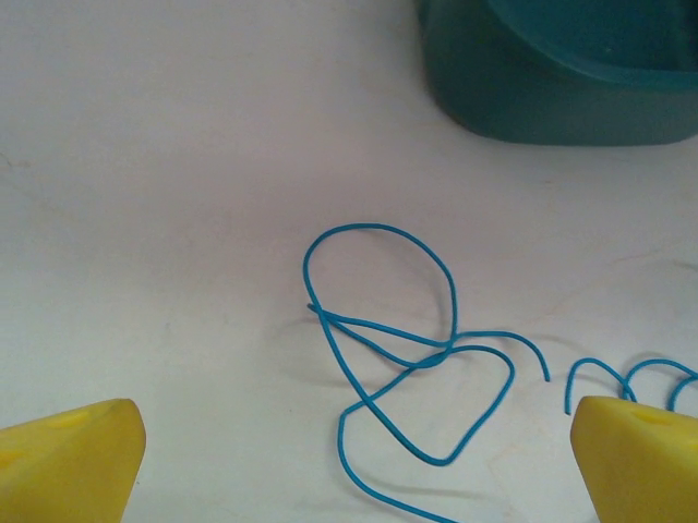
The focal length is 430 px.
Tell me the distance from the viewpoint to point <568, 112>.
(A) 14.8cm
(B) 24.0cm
A
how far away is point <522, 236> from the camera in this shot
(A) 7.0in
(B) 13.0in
A
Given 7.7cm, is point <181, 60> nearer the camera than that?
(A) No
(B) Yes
A
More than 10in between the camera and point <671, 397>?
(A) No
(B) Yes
A
